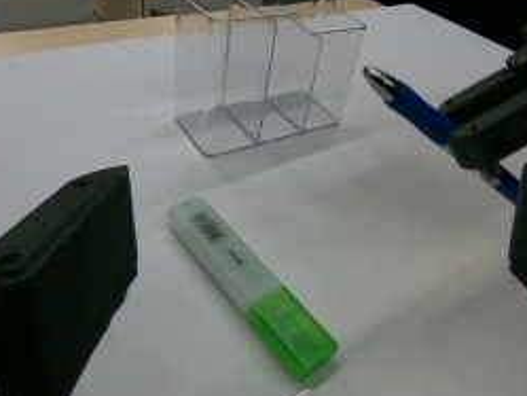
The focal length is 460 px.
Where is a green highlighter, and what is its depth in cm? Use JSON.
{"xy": [301, 344], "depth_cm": 20.5}
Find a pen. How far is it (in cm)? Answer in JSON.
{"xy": [434, 126], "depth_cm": 19.5}
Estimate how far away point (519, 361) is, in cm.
23.2
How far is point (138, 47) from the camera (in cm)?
44.8
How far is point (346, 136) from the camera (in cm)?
37.7
